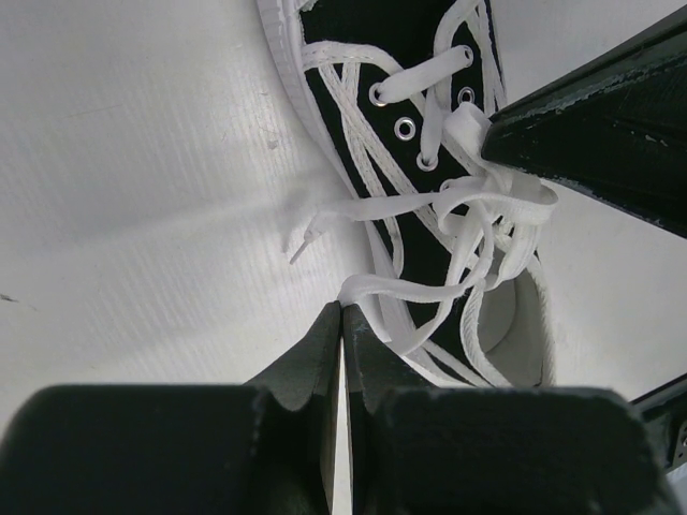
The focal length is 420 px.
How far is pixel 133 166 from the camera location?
0.18m

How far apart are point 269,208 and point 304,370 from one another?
0.13 m

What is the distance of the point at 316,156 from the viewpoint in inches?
8.07

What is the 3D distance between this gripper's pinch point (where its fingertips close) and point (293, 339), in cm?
9.8

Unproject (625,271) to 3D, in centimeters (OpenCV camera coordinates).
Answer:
(21.2, 0.6, 31.7)

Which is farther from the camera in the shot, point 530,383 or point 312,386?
point 530,383

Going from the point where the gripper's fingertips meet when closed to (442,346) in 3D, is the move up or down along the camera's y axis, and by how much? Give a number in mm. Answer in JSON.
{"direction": "down", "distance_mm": 21}

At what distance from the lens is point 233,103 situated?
0.18 meters

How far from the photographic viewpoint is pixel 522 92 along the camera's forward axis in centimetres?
23.2

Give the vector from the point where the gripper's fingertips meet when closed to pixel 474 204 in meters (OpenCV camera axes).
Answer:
(0.047, -0.038, 0.001)

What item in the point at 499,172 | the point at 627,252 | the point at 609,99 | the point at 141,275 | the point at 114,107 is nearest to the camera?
the point at 609,99

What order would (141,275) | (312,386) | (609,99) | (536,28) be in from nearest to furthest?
(312,386) < (609,99) < (141,275) < (536,28)

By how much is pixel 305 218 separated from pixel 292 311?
2.09 inches

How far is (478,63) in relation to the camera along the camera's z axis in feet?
0.56

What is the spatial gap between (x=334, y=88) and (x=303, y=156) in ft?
0.17

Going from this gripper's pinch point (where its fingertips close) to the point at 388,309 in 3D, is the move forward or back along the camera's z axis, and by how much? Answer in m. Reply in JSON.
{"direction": "forward", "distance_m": 0.074}

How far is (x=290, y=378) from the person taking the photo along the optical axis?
0.08 metres

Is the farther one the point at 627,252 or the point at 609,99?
the point at 627,252

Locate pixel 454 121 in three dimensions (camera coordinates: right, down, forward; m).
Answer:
(0.038, -0.050, 0.148)

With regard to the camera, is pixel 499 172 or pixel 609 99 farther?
pixel 499 172

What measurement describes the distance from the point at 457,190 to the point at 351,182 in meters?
0.05

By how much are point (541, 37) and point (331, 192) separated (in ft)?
0.46

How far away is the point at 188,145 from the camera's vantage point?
0.604 ft

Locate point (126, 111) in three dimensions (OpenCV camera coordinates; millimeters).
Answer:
(-91, -63, 171)

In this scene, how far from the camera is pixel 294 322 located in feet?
0.77

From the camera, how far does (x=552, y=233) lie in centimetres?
27.7

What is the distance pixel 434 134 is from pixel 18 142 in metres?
0.16
